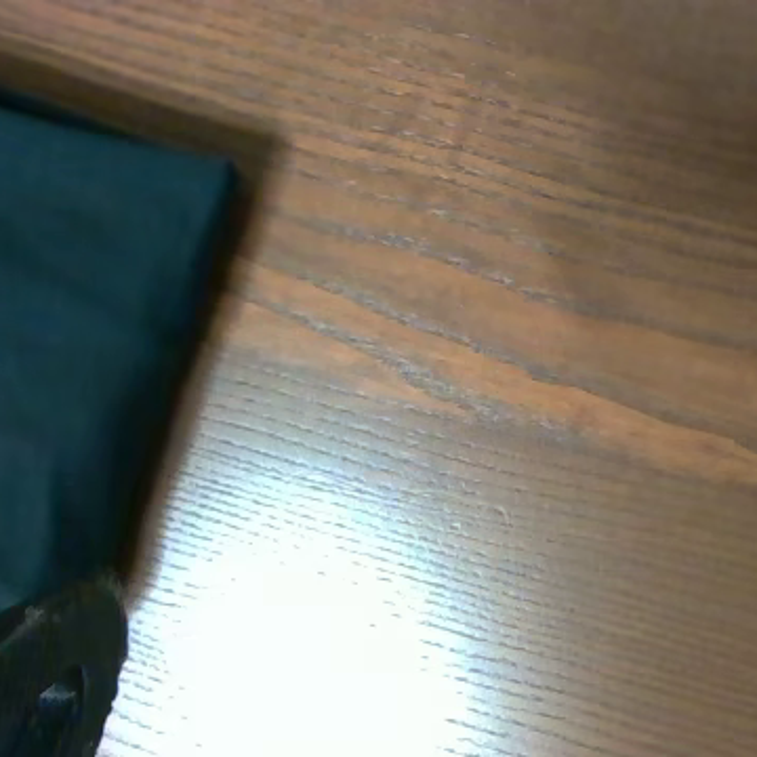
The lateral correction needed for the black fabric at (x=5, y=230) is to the left.
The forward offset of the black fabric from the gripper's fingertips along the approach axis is 0.166 meters.
